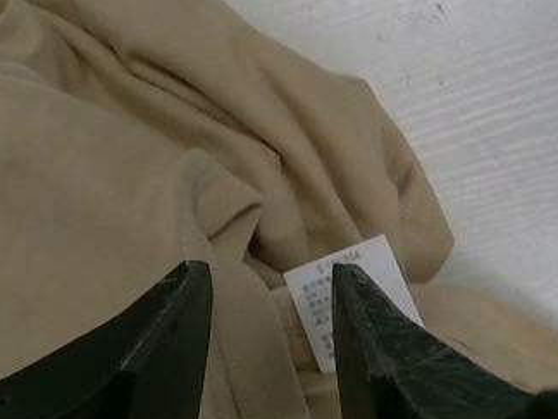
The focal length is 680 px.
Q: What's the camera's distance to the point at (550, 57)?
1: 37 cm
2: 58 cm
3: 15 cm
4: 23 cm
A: 4
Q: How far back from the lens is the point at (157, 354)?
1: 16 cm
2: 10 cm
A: 2
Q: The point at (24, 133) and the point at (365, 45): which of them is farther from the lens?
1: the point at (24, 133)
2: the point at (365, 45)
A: 2
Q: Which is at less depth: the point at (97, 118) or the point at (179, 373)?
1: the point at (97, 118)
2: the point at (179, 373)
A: 2
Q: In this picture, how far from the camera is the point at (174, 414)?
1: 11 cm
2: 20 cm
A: 1
